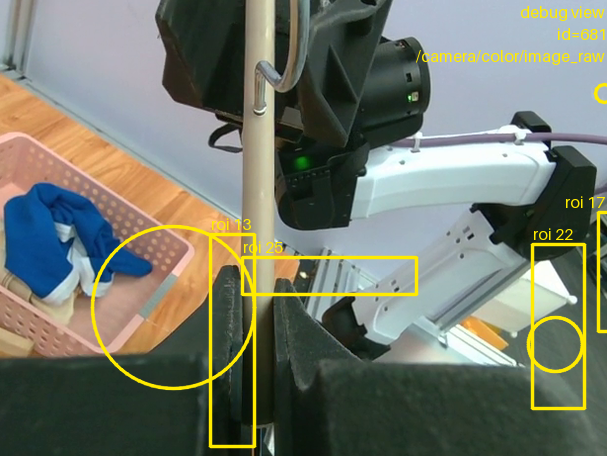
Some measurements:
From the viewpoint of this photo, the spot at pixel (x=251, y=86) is 13.6 cm away.
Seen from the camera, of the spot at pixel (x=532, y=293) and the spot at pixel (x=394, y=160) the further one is the spot at pixel (x=532, y=293).
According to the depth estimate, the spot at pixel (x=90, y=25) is 75.2 cm from the camera.
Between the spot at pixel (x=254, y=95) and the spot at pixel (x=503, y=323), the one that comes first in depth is the spot at pixel (x=254, y=95).
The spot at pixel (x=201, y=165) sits 86.6 cm from the camera.
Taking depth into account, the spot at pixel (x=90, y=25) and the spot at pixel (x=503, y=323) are 196.6 cm apart.
